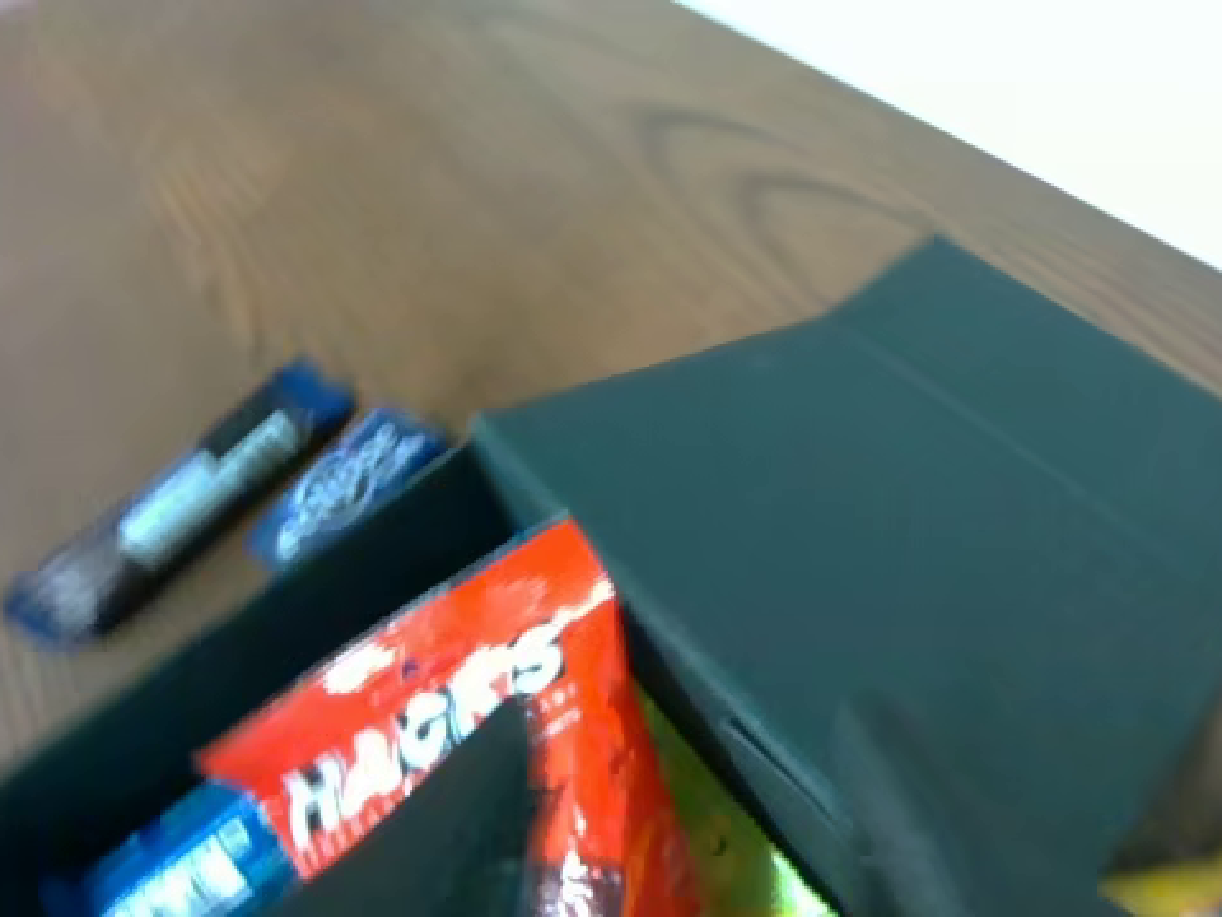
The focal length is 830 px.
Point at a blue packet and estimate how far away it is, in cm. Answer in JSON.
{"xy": [388, 447], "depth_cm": 32.8}
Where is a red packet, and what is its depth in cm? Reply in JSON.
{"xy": [505, 635], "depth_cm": 21.9}
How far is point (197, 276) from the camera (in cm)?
43.5
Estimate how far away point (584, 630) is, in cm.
21.6
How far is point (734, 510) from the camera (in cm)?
25.6
